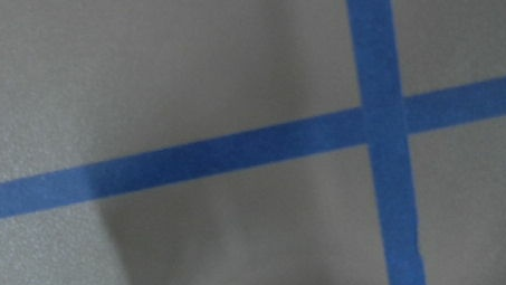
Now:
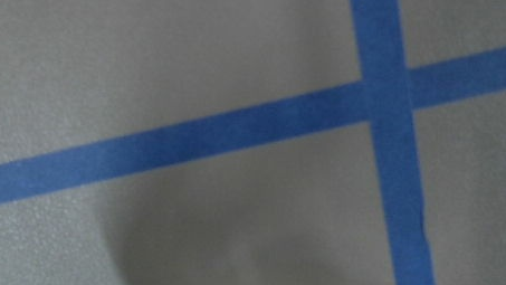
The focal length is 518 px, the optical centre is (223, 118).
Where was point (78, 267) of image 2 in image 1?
[94, 275]
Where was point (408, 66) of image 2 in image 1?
[404, 94]
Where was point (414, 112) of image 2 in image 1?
[410, 136]
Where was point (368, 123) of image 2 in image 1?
[366, 145]
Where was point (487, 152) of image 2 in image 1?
[476, 174]
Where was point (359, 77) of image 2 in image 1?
[358, 104]
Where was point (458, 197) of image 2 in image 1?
[450, 215]
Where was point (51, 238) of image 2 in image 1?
[70, 247]
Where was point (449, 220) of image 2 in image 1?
[441, 237]
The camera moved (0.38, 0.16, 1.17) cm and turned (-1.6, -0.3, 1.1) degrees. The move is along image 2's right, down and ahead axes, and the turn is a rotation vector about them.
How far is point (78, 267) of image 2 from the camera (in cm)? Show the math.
Same point in image 1: (94, 275)
Lens distortion: small
Without the rotation = (94, 275) rotated by (1.6, 0.3, -1.1) degrees = (101, 262)
Disparity in x = 101 - 78 = 23 px
Pixels from centre = 101 - 223 = -122 px
Depth = (focal length * move right - pixels from centre * move ahead) / disparity = (518 * 0.38 - (-122) * 1.17) / 23 = (196.84 - (-142.74)) / 23 = 339.58 / 23 = 14.8 cm
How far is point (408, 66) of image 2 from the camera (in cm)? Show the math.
Same point in image 1: (404, 94)
Lens distortion: small
Without the rotation = (404, 94) rotated by (1.6, 0.3, -1.1) degrees = (407, 76)
Disparity in y = 76 - 66 = 10 px
Pixels from centre = 76 - 118 = -42 px
Depth = (focal length * move down - pixels from centre * move ahead) / disparity = (518 * 0.16 - (-42) * 1.17) / 10 = (82.88 - (-49.14)) / 10 = 132.02 / 10 = 13.2 cm
